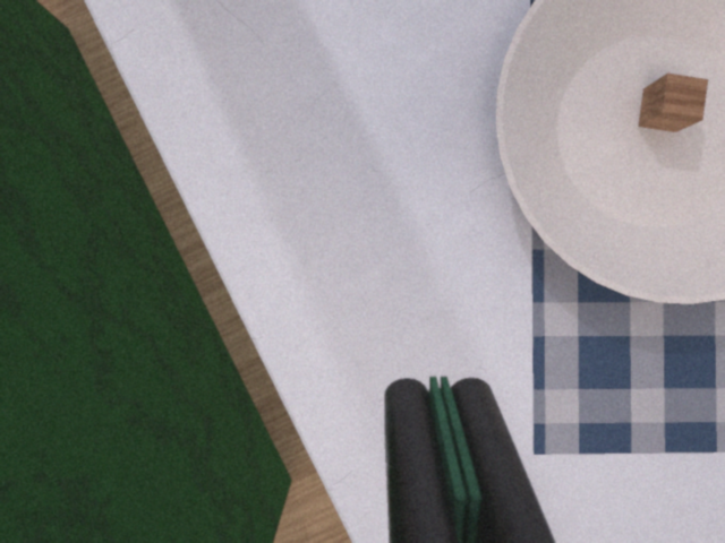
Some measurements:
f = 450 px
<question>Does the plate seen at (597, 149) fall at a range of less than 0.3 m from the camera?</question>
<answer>yep</answer>
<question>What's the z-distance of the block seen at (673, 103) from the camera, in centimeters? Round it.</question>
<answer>I'd say 20 cm.</answer>
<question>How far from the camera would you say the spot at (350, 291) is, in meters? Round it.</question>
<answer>Roughly 0.22 m from the viewpoint.</answer>
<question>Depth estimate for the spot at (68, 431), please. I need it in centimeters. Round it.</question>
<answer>Depth: 48 cm.</answer>
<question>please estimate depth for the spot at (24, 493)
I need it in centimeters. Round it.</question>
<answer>Roughly 40 cm.</answer>
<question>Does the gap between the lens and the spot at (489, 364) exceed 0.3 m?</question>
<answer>nope</answer>
